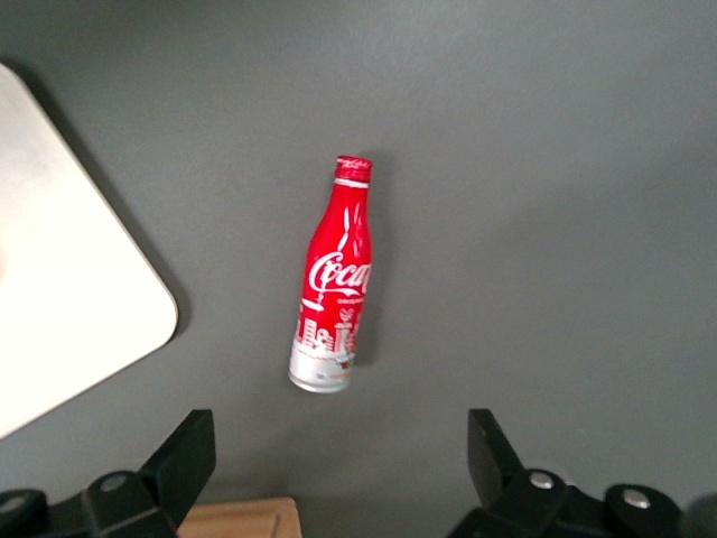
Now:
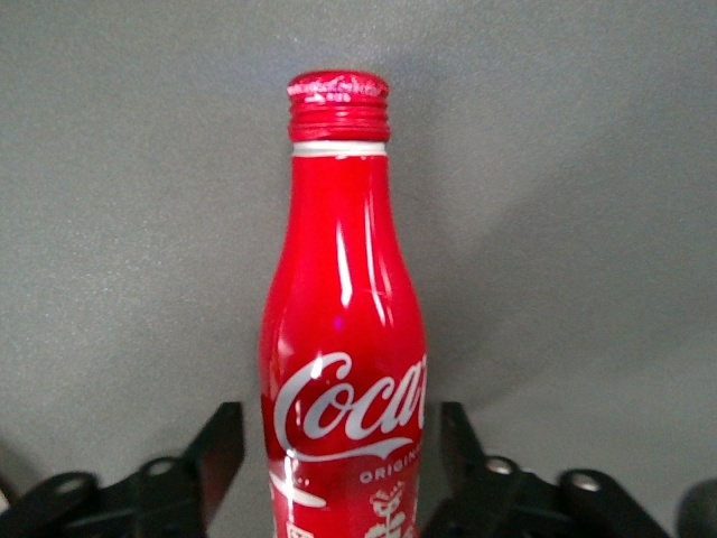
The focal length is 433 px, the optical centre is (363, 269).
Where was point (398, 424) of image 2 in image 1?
[354, 284]
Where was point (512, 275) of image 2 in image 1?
[414, 245]
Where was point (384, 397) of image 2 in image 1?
[351, 272]
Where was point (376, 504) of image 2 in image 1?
[341, 314]
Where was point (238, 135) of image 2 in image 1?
[310, 166]
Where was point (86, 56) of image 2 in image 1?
[257, 125]
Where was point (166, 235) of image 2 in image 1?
[272, 202]
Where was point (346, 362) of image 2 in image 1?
[340, 256]
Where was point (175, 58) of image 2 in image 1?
[292, 132]
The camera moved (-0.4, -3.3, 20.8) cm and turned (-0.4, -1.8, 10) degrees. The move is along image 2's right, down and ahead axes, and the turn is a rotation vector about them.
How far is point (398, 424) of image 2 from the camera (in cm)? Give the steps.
Same point in image 1: (354, 284)
Lens distortion: small
Without the rotation = (354, 284) rotated by (0.4, 1.8, -10) degrees = (370, 281)
Shift in y = 281 - 424 = -143 px
Pixels from centre = 281 - 269 = 12 px
Depth = (focal length × move down - pixels from centre × move ahead) / shift = (433 × (-3.3) - 12 × 20.8) / (-143) = (-1428.9 - 249.6) / (-143) = -1678.5 / (-143) = 11.7 cm
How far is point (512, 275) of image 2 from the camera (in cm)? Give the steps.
Same point in image 1: (414, 245)
Lens distortion: small
Without the rotation = (414, 245) rotated by (0.4, 1.8, -10) degrees = (423, 232)
Shift in x = 423 - 512 = -89 px
Pixels from centre = 423 - 363 = 60 px
Depth = (focal length × move right - pixels from centre × move ahead) / shift = (433 × (-0.4) - 60 × 20.8) / (-89) = (-173.2 - 1248) / (-89) = -1421.2 / (-89) = 16.0 cm
